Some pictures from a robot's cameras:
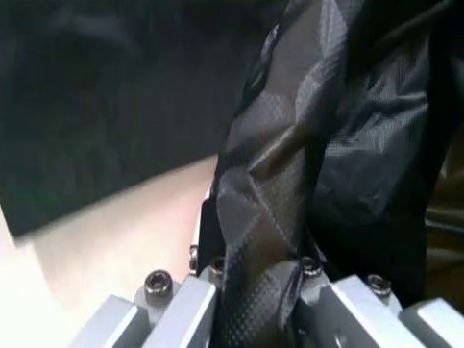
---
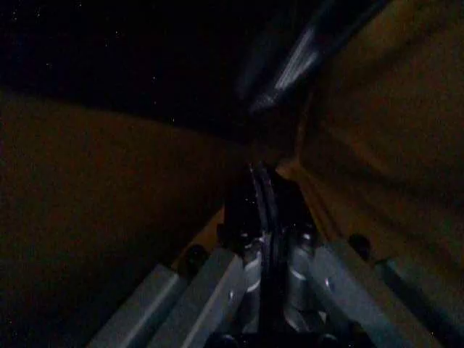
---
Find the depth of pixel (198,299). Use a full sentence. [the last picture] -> The depth of pixel (198,299) is 0.067 m.
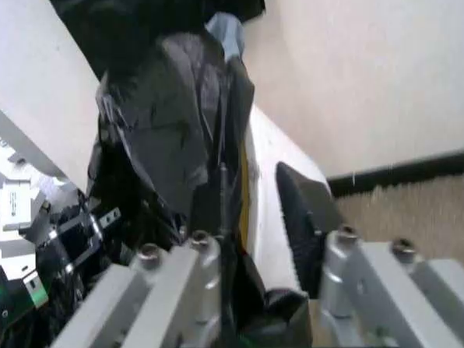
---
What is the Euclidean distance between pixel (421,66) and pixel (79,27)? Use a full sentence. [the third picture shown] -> The segment joining pixel (421,66) and pixel (79,27) has a length of 0.557 m.
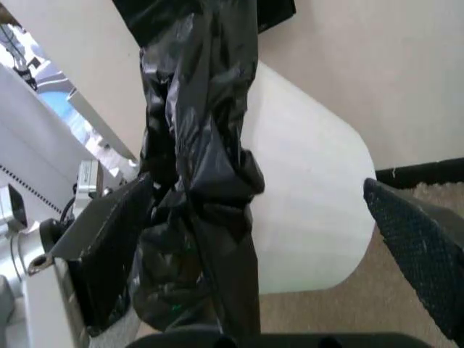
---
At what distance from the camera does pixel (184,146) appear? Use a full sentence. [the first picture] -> The distance from the camera to pixel (184,146) is 0.265 m.
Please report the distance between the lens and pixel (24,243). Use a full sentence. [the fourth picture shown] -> Pixel (24,243) appears at a camera distance of 0.289 m.
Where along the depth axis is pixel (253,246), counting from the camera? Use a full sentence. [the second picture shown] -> The picture puts pixel (253,246) at a depth of 0.091 m.
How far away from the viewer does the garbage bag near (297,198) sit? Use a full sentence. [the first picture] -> The camera is separated from the garbage bag near (297,198) by 0.095 m.
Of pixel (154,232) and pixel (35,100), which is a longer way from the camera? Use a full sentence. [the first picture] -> Of the two, pixel (154,232) and pixel (35,100), the farther is pixel (154,232).
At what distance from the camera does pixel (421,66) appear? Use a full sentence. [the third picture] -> The range from the camera to pixel (421,66) is 0.410 m.
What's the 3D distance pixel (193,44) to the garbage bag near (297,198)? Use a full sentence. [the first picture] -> The distance separating pixel (193,44) and the garbage bag near (297,198) is roughly 0.183 m.
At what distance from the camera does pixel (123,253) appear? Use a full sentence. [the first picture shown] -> Relative to the camera, pixel (123,253) sits at a depth of 0.304 m.
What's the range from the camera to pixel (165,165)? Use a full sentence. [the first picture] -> From the look of it, pixel (165,165) is 0.259 m from the camera.
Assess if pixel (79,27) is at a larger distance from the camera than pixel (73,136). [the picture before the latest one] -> no
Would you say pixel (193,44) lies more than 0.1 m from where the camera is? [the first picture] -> yes
